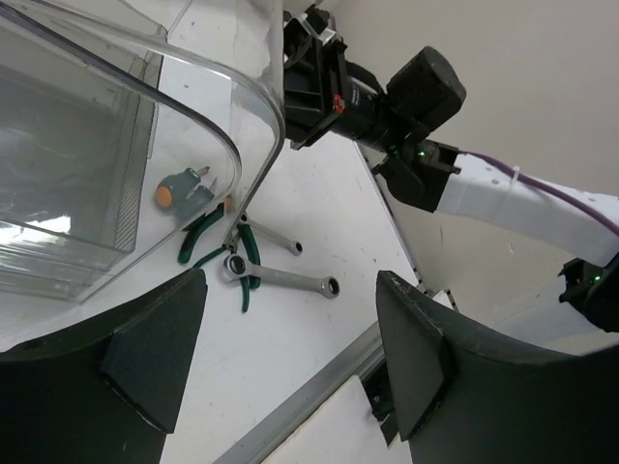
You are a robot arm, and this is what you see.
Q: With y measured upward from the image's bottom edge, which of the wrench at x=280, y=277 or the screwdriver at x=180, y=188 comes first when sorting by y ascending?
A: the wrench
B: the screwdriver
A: A
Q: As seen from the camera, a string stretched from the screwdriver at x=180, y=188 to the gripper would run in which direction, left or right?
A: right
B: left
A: A
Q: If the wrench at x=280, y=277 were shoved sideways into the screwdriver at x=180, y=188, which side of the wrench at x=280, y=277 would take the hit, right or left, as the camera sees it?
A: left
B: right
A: A
